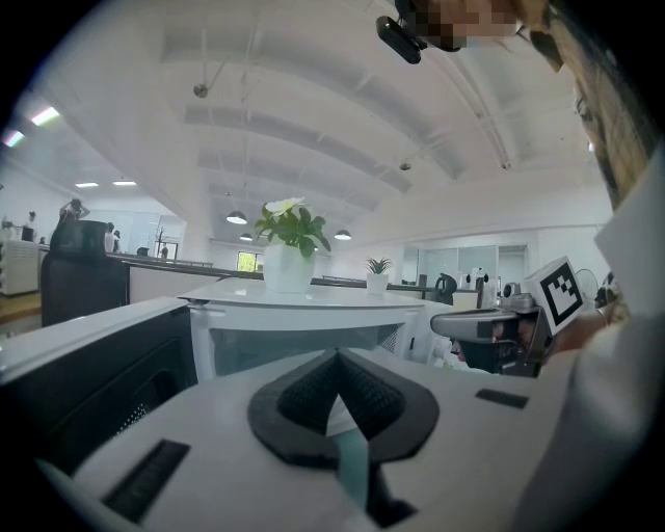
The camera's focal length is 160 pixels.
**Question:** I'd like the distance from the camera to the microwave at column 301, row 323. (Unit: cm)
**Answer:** The depth is 17 cm.

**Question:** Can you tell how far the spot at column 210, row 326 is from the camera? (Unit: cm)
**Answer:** That's 13 cm.

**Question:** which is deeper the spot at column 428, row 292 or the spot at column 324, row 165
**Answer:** It's the spot at column 324, row 165.

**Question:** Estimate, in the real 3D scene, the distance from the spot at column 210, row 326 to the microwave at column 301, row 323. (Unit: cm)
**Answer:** About 10 cm apart.

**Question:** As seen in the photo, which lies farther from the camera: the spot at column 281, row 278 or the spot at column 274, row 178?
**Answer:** the spot at column 274, row 178

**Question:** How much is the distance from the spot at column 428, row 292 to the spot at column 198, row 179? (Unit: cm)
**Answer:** I'd say 544 cm.

